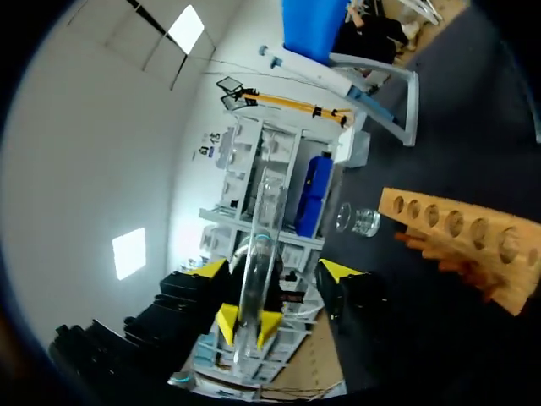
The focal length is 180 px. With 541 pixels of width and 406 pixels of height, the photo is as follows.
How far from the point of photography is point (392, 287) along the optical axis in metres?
0.225

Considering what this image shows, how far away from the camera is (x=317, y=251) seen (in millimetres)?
2072

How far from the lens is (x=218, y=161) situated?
7.725 feet

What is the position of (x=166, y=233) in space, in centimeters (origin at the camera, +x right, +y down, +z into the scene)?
(-180.3, 58.6, 255.1)

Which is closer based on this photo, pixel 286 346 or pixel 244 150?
pixel 244 150

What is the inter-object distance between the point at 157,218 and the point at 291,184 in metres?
2.050

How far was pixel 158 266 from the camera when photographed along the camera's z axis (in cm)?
244.5

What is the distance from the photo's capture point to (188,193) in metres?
2.443

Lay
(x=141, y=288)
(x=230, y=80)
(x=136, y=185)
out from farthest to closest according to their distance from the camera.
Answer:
(x=141, y=288), (x=136, y=185), (x=230, y=80)

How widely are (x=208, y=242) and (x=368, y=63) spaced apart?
7.249 feet

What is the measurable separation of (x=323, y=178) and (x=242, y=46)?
253.8 centimetres

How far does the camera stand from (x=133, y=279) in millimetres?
1780

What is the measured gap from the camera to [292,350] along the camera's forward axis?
2.103 metres

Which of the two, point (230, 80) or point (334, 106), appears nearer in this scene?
point (230, 80)

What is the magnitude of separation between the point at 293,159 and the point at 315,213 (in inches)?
23.41

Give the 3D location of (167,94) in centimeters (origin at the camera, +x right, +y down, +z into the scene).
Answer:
(-136.1, -132.5, 170.3)

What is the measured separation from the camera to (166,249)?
2.590 m

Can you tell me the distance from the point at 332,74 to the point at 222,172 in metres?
2.320

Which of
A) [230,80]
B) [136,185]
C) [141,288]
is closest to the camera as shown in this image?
[230,80]

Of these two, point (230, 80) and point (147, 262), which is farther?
point (147, 262)

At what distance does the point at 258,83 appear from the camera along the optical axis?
214.5 centimetres

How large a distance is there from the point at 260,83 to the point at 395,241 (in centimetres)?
255.9

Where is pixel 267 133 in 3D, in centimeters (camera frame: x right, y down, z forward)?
(-6.6, -63.9, 168.8)
